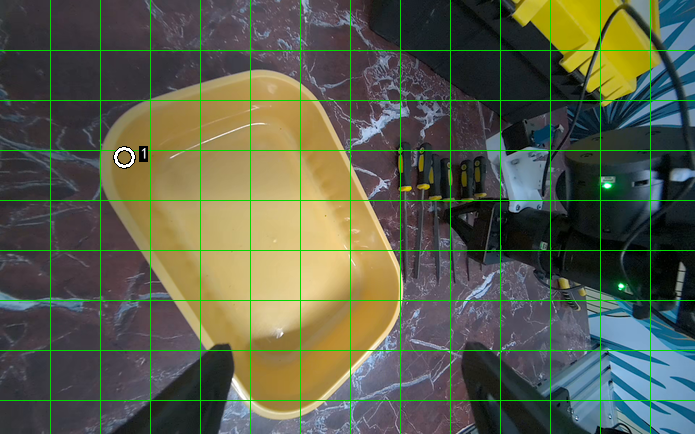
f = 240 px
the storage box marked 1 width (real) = 6in
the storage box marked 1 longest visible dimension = 10in
